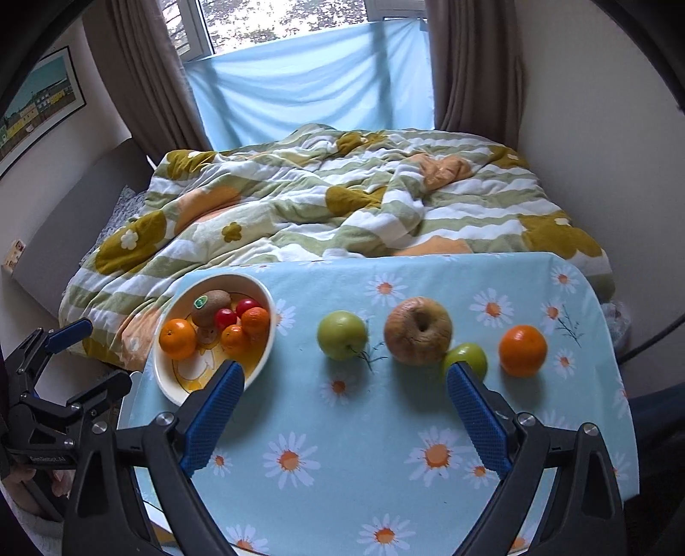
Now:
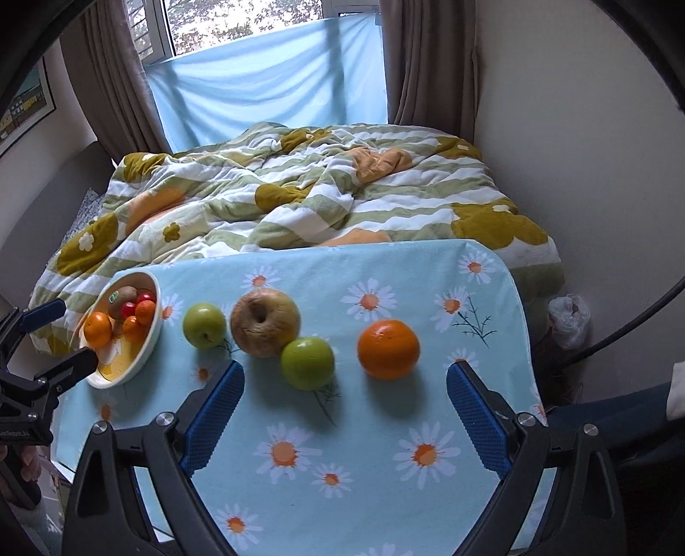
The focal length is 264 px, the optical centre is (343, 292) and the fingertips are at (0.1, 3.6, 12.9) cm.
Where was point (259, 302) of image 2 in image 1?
[422, 312]
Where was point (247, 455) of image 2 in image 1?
[398, 463]
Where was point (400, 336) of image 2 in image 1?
[536, 339]
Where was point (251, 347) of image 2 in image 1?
[416, 356]
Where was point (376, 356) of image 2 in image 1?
[518, 358]
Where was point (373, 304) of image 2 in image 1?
[496, 311]
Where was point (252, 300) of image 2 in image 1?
[414, 309]
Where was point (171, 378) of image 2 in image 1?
[293, 393]
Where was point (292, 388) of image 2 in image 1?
[443, 392]
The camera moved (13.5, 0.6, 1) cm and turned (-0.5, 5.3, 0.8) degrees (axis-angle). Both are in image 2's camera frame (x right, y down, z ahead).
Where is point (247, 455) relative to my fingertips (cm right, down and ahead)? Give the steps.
Match in image 1: (398, 463)
Lens distortion: too large to triangulate
Depth ≈ 21.5 cm
Right of the camera ≈ -9.6 cm
Down from the camera ≈ 16.4 cm
Offset = (right, down, depth) − fingertips = (-9.6, 16.4, 21.5) − (0.1, 3.6, 12.9) = (-9.7, 12.8, 8.6) cm
Between the fingers? no
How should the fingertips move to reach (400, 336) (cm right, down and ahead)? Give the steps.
Match in image 1: (536, 339)
Lens distortion: too large to triangulate
Depth ≈ 22.8 cm
Right of the camera ≈ 5.1 cm
Down from the camera ≈ 3.9 cm
Offset = (right, down, depth) − fingertips = (5.1, 3.9, 22.8) − (0.1, 3.6, 12.9) = (5.0, 0.3, 9.9) cm
Between the fingers? no
